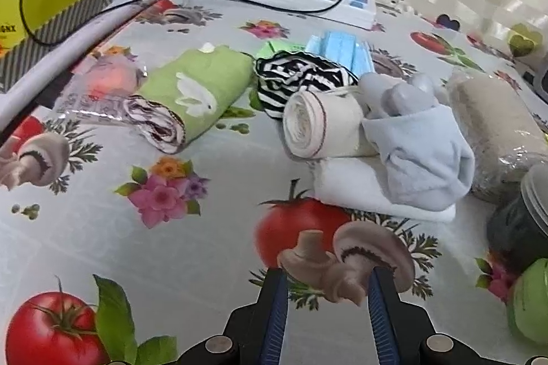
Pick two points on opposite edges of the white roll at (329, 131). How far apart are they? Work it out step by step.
True size ≈ 4.2 cm
Endpoints: (326, 92), (331, 156)
Apparent size = √((331 - 326)² + (156 - 92)²) = 64 px
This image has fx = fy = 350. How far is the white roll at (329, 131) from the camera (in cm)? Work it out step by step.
Depth = focal length · true size / apparent size = 350 · 4.2 / 64 = 23.0 cm
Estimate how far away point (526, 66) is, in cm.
56.9
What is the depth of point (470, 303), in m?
0.206
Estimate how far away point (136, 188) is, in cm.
19.8
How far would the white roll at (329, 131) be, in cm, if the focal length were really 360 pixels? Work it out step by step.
Depth = focal length · true size / apparent size = 360 · 4.2 / 64 = 23.6 cm
